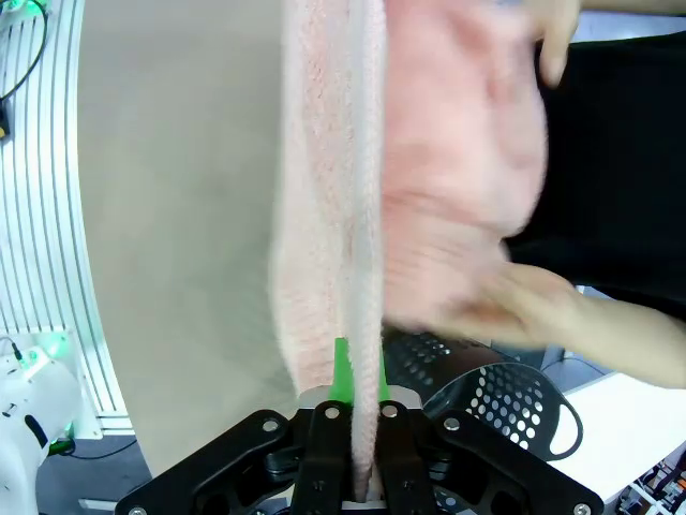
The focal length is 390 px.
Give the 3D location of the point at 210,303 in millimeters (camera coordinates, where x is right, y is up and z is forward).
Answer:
(-181, -52, 497)

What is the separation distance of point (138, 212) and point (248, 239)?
15.0 centimetres

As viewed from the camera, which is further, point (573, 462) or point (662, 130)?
point (573, 462)

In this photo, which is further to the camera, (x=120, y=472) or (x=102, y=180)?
(x=120, y=472)

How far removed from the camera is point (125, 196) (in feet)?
1.444

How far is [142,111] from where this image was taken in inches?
16.55

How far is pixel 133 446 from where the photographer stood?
148.2 centimetres

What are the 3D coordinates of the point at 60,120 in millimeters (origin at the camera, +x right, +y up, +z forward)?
(-486, 244, 502)

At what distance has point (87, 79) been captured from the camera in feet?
1.277

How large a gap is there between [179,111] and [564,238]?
53.7 cm

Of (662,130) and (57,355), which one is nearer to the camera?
(662,130)

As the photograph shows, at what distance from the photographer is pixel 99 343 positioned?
0.598 metres

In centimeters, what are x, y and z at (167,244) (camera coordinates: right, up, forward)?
(-23.0, 2.6, 46.7)

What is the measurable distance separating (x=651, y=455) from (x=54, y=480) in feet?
9.034

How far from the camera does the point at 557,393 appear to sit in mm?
404

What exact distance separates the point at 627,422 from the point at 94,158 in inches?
52.74

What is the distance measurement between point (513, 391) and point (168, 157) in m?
0.566

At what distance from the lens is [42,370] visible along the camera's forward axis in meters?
0.527

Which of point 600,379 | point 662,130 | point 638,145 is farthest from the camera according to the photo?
point 600,379

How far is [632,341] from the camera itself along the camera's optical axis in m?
0.319

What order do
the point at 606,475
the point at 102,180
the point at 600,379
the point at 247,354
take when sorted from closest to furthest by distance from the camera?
the point at 102,180 → the point at 247,354 → the point at 600,379 → the point at 606,475

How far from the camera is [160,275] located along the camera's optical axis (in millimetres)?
473

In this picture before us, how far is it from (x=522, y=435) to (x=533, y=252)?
0.272 m
